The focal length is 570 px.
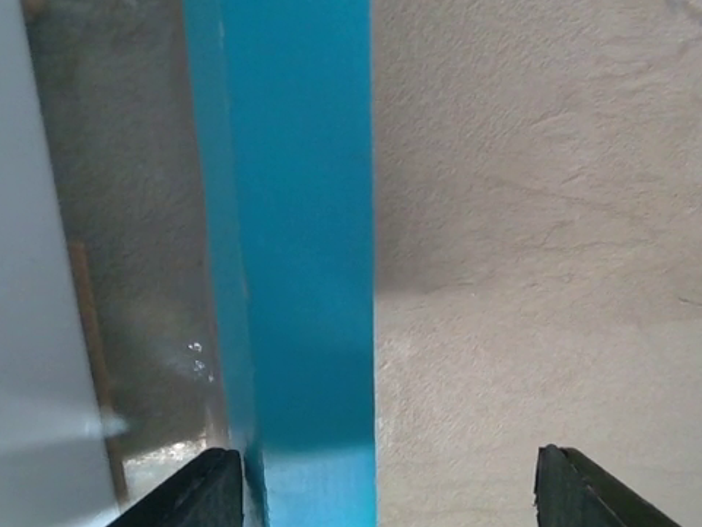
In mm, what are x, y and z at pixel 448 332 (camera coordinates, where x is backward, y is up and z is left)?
(-128, -16, -22)

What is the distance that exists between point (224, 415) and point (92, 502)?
0.085ft

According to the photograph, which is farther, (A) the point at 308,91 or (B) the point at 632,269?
(B) the point at 632,269

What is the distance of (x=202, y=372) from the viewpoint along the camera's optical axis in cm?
10.7

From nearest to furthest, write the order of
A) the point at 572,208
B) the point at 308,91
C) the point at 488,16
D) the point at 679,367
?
the point at 308,91 < the point at 488,16 < the point at 572,208 < the point at 679,367

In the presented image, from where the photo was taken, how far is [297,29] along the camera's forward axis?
0.245 ft

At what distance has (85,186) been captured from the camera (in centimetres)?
9.1

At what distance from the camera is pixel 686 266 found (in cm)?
16.1

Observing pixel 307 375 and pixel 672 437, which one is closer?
pixel 307 375

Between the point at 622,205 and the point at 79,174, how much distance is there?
123mm

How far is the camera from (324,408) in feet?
0.289

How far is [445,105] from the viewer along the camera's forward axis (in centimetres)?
11.2

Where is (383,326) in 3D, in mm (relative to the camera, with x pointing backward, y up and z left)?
(-120, -13, -7)

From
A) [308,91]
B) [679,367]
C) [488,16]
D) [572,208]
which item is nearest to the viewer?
[308,91]

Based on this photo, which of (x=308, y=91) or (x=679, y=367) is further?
(x=679, y=367)

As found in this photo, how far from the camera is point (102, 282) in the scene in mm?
95

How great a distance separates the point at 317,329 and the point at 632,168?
100 millimetres

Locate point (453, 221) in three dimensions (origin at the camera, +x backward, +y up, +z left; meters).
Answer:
(-0.120, 0.009, -0.022)

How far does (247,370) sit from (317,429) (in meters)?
0.015

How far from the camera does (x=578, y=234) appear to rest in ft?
0.451

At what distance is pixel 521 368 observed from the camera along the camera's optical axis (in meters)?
0.141

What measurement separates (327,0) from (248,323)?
1.75 inches
